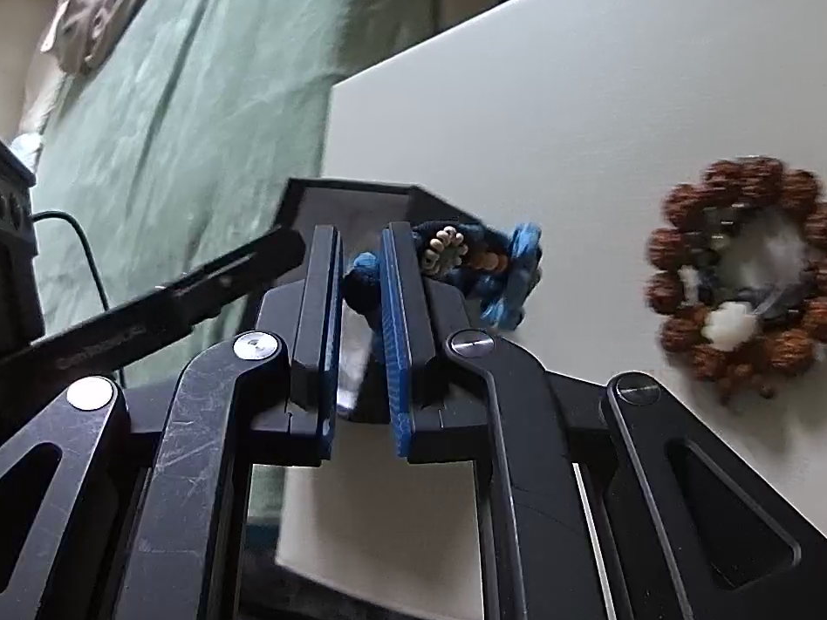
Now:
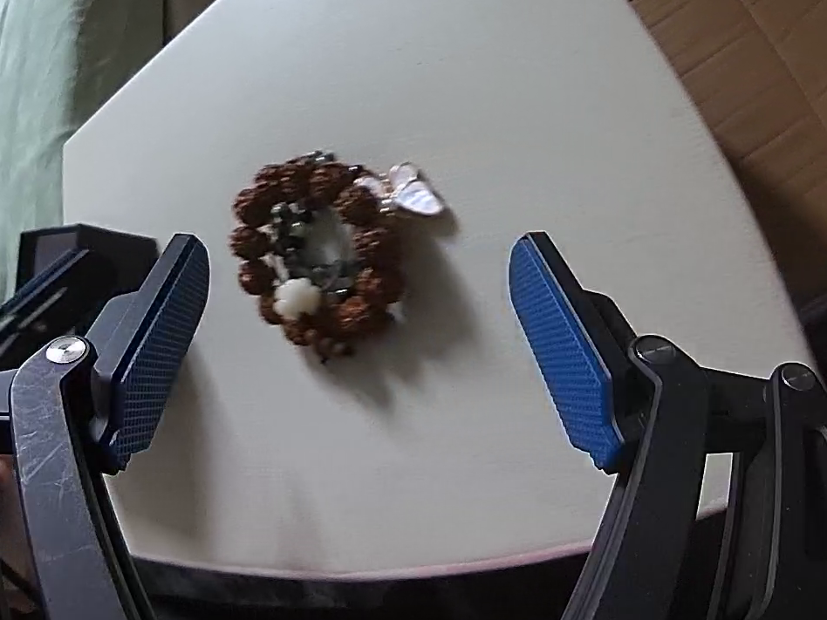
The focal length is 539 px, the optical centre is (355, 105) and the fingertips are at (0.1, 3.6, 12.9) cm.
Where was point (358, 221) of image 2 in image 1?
out of view
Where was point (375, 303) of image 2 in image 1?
[817, 339]
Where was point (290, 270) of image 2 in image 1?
[706, 289]
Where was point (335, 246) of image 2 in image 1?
[757, 267]
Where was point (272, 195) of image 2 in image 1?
[728, 197]
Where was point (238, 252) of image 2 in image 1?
[656, 260]
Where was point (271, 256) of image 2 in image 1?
[688, 270]
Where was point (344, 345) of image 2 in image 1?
[770, 385]
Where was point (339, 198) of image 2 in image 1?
[816, 213]
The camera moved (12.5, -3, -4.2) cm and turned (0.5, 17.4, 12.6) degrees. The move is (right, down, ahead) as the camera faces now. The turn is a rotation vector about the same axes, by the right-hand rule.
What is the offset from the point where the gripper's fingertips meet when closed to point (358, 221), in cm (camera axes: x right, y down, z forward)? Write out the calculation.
Match in image 1: out of view, so can't triangulate
Depth ~ 21.3 cm
Right of the camera = (x - centre x) * depth / focal length = (358 - 355) * 21.3 / 539 = 0.1 cm
Down from the camera = (y - centre y) * depth / focal length = (221 - 105) * 21.3 / 539 = 4.6 cm
From the fingertips = (right, down, depth) - fingertips = (0.1, 4.6, 21.3) - (0.1, 3.6, 12.9) = (0.0, 1.0, 8.4) cm
Is that point where the fingertips would close? no
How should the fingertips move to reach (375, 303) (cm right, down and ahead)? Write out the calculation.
Match in image 1: (817, 339)
Lens distortion: too large to triangulate
Depth ~ 20.7 cm
Right of the camera ~ 0.8 cm
Down from the camera ~ 8.0 cm
From the fingertips = (right, down, depth) - fingertips = (0.8, 8.0, 20.7) - (0.1, 3.6, 12.9) = (0.7, 4.4, 7.8) cm
Is that point where the fingertips would close? no
